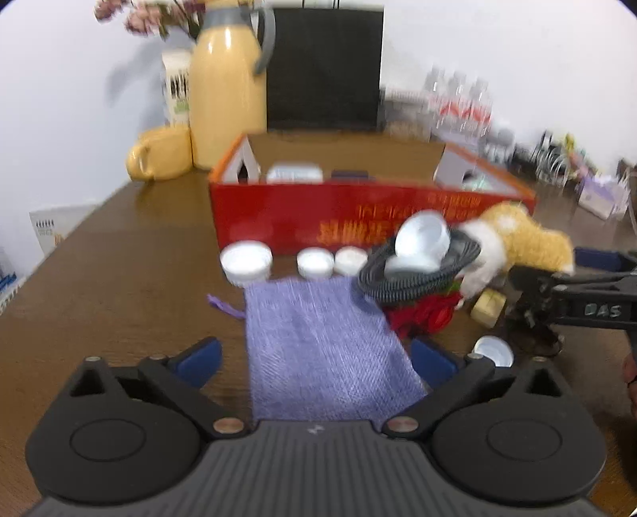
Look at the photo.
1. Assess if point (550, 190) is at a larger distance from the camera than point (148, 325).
yes
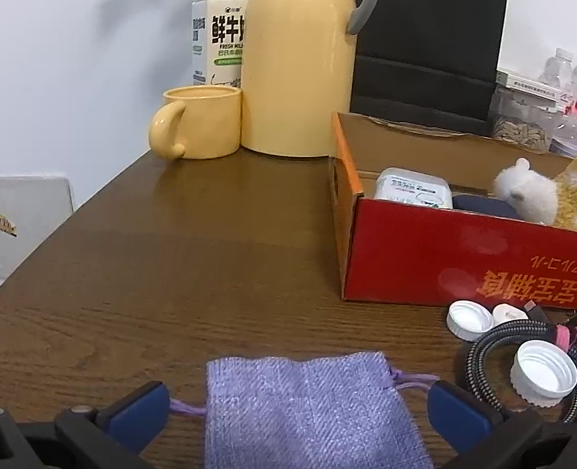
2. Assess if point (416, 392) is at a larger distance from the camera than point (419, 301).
no
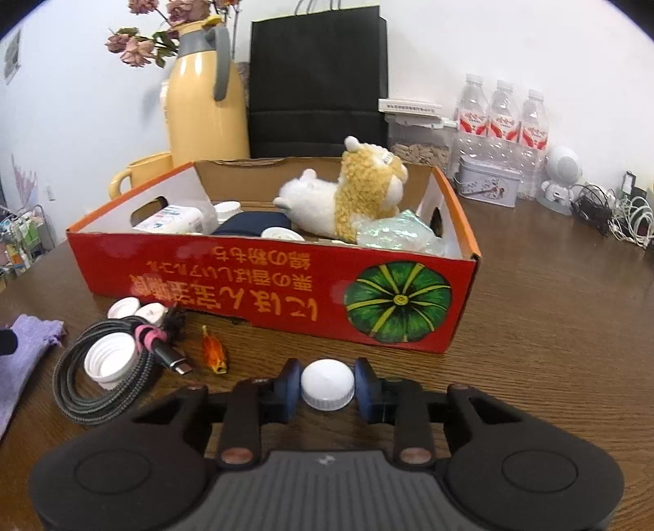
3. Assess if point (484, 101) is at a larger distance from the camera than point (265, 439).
yes
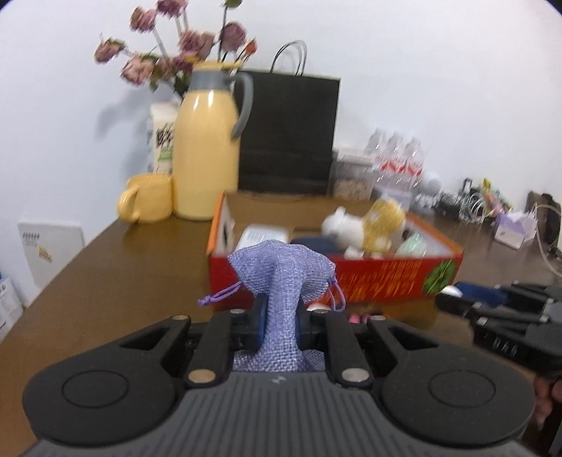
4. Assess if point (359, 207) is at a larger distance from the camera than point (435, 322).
yes
